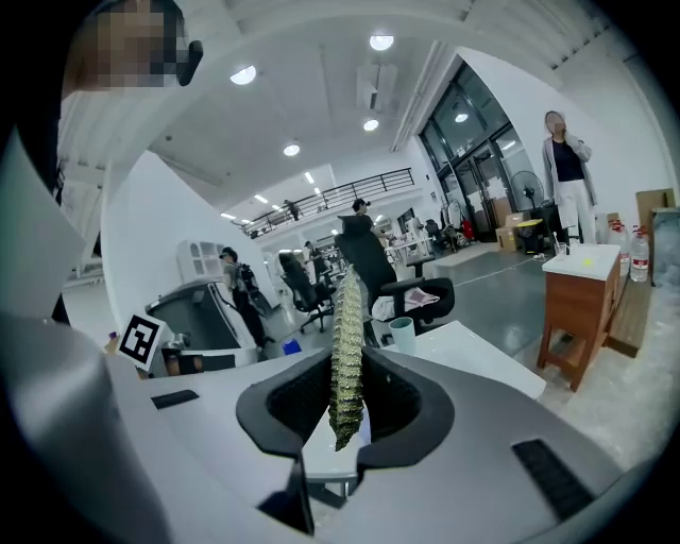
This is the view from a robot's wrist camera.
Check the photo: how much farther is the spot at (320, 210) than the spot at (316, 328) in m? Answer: 3.59
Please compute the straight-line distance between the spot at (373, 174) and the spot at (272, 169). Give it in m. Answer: 3.72
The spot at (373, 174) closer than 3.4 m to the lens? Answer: No.
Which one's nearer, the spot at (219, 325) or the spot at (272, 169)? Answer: spot at (219, 325)
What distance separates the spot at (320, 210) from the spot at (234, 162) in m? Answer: 3.36
